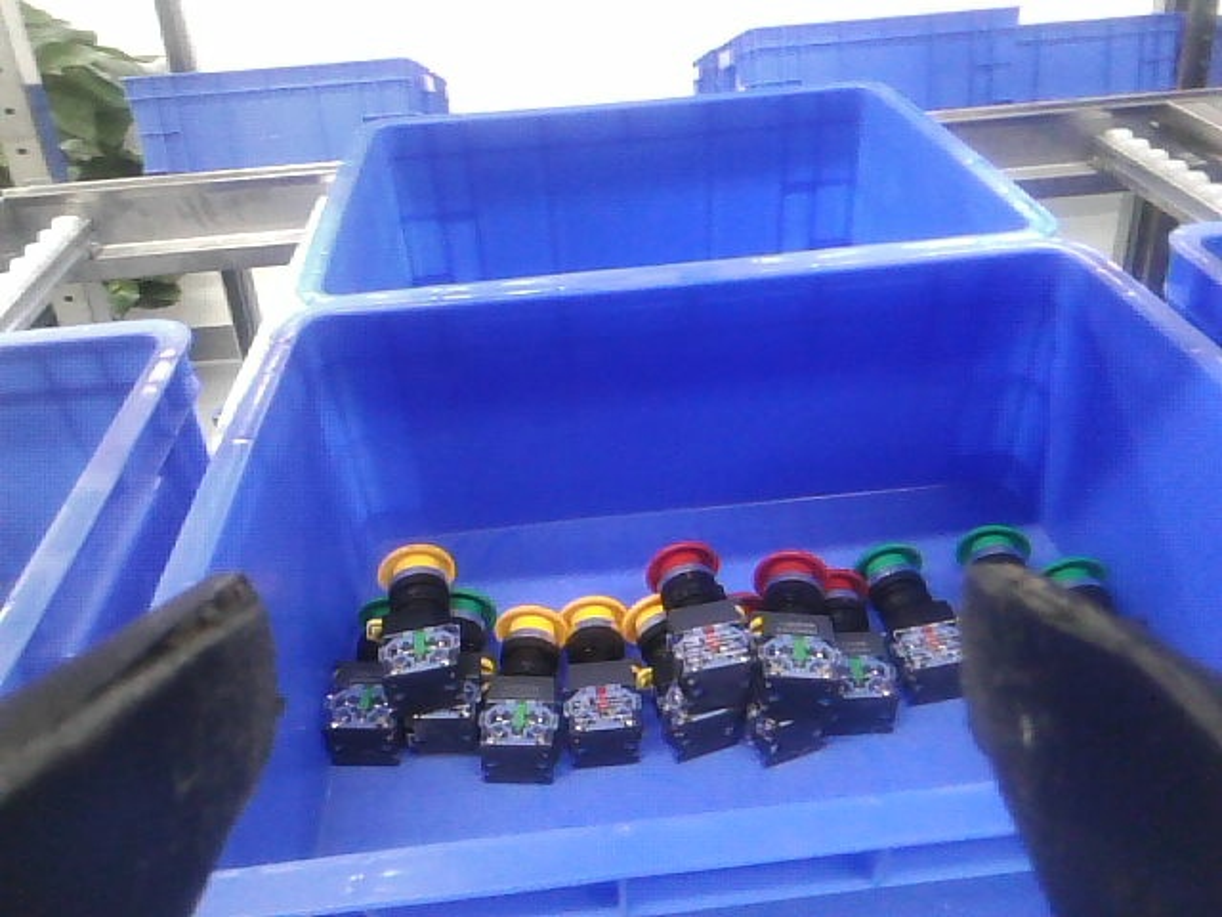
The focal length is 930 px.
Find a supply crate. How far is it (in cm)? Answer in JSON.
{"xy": [753, 172], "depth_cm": 79.0}
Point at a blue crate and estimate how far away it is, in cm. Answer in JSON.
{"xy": [277, 115], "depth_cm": 142.9}
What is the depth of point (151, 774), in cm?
7.6
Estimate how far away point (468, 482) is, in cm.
54.7
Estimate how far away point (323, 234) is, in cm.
57.5
